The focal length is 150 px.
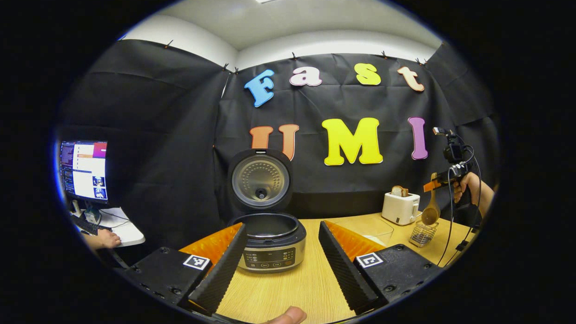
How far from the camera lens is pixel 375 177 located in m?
0.678

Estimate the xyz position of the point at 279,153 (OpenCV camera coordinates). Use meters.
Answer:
(-0.027, -0.031, 0.455)

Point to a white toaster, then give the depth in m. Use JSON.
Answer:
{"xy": [399, 207], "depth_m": 0.494}

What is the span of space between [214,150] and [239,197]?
2.013 ft

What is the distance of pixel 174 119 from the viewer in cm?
67.0

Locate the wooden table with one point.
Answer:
(295, 286)

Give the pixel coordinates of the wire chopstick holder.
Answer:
[422,234]

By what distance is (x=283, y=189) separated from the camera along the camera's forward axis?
0.489 meters

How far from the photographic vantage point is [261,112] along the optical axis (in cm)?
93.4

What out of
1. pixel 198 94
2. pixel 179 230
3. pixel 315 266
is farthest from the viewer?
pixel 198 94

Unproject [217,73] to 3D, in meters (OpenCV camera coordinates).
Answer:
(-0.598, -0.858, 0.935)

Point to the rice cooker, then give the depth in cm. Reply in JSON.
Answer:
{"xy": [272, 242], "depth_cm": 27.4}

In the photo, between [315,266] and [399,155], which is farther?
[399,155]

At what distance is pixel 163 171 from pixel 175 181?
0.101 metres

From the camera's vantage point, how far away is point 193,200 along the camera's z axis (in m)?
0.749

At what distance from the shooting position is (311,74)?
830 millimetres

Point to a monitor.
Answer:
(83, 170)

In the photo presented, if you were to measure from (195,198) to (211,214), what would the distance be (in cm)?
16.6

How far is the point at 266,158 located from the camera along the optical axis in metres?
0.456

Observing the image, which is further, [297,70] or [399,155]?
[297,70]

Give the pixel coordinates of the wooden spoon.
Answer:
(430, 212)

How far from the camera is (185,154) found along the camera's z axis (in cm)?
74.3

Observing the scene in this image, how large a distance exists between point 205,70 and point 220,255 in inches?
51.95
